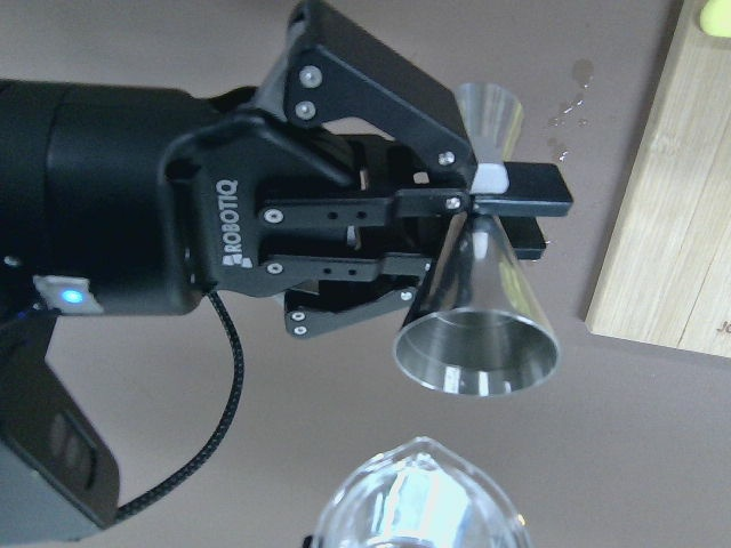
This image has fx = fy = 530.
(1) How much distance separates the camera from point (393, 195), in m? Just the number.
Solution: 0.161
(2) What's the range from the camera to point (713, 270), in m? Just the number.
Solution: 0.360
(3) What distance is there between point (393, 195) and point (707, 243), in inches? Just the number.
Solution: 11.5
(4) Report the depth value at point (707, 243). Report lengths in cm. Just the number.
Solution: 35.4
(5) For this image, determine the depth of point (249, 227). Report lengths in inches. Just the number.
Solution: 6.7
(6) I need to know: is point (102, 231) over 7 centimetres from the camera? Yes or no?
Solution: Yes.
